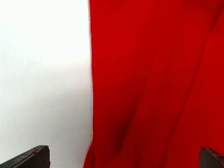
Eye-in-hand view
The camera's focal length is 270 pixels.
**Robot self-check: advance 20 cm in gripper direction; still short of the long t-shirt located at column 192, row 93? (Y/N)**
N

